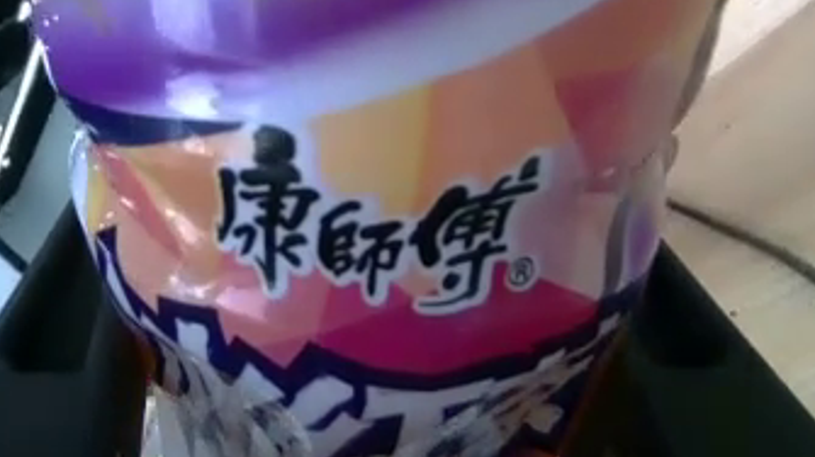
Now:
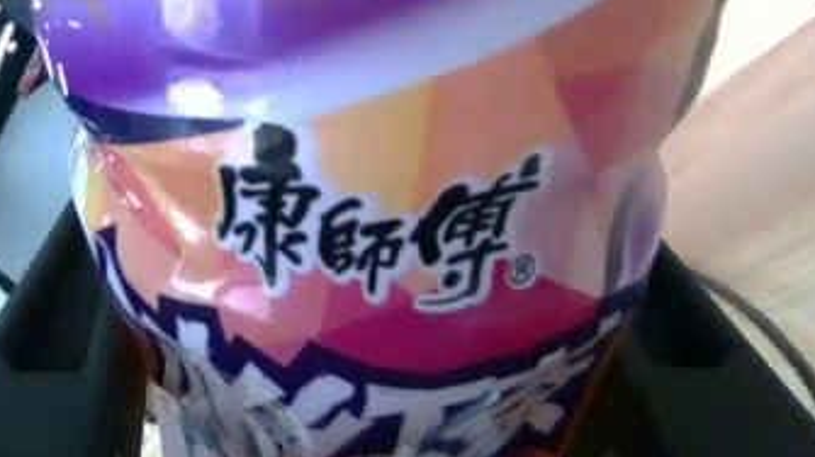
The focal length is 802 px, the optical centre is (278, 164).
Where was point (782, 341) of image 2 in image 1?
out of view
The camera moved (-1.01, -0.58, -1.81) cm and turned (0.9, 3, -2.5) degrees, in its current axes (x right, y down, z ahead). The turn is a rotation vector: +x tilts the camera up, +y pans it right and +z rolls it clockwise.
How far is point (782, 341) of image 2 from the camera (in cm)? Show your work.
In image 1: out of view, so can't triangulate
Depth ~ 30.5 cm
